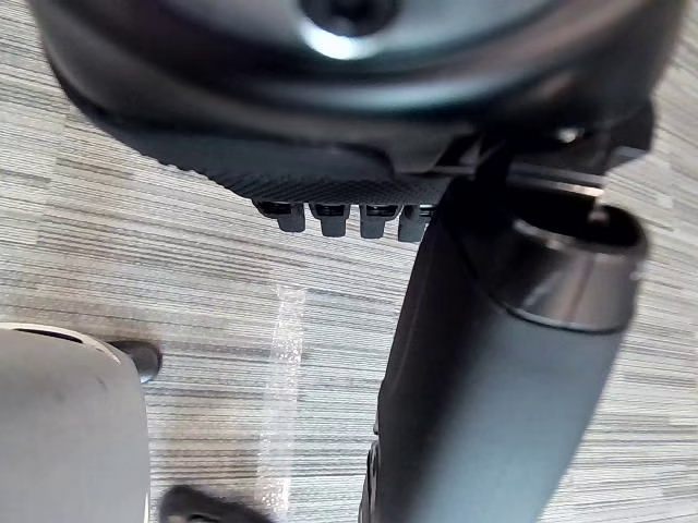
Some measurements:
What's the range from the camera to the spot at [117, 286]? (in centimeters) Answer in JSON.

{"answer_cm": 47}

Can you tell me which is farther away, the spot at [115, 300] or the spot at [677, 375]? Answer in JSON.

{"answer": "spot at [677, 375]"}

what is distance of the spot at [152, 374] to the camera
(in centimeters) Answer in JSON.

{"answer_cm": 46}

I want to know how far the spot at [646, 347] is from the camera. (in centimeters) Answer in JSON.

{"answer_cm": 77}

From where this photo was taken, how far away is the spot at [335, 476]? (in centimeters) Answer in JSON.

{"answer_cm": 53}

How far would I have to move to get from the spot at [152, 374] to the spot at [677, 375] in a straight line? (in centimeters) Answer in JSON.

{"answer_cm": 114}

Find the depth of the spot at [337, 486]. (in centimeters) Answer in JSON.

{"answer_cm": 53}

Give me the direct distance from the spot at [337, 486] to the spot at [117, 286]. (in centimeters) Answer in JSON.

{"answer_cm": 46}

